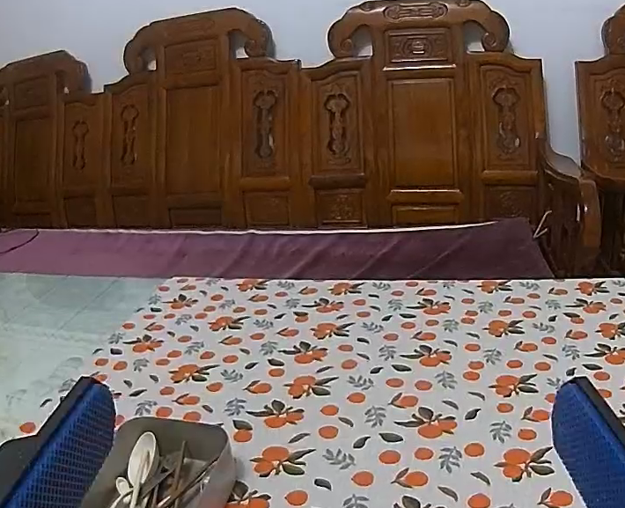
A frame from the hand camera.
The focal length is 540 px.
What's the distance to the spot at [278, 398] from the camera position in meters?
It's 0.64 m away.

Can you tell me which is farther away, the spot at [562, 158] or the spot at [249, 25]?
That's the spot at [249, 25].

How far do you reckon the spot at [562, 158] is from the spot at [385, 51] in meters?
~0.58 m

